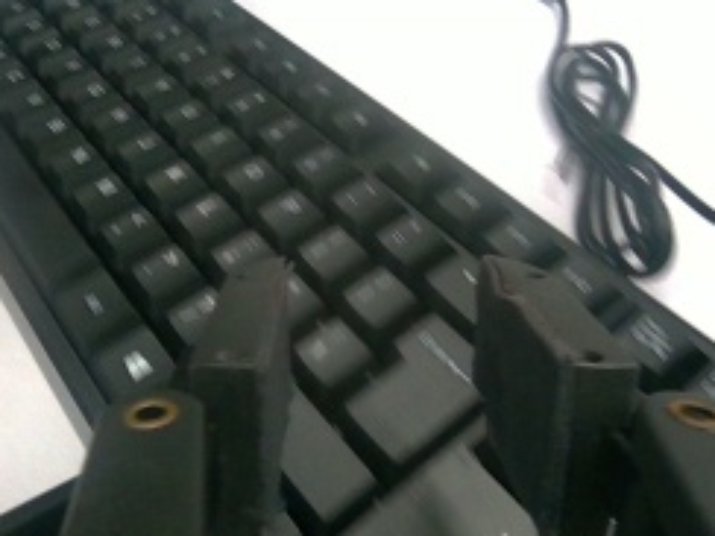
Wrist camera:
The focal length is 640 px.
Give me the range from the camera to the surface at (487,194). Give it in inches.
7.2 in
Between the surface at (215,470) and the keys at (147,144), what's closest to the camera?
the surface at (215,470)
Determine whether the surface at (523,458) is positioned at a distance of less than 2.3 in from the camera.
no
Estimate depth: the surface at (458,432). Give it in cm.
14.1 cm
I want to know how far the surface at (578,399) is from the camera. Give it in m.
0.074 m
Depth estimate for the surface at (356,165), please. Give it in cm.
19.5 cm
